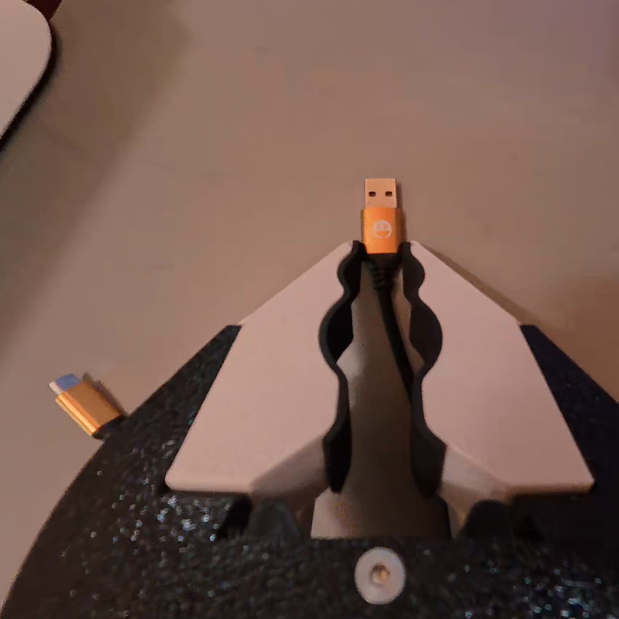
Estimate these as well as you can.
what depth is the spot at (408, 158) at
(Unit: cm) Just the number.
15.3
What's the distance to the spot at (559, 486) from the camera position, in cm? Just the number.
5.9
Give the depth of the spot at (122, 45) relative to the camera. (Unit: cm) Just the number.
20.7
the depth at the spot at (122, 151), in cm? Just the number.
19.9
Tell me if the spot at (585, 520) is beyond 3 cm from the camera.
yes
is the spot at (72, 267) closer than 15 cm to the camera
no
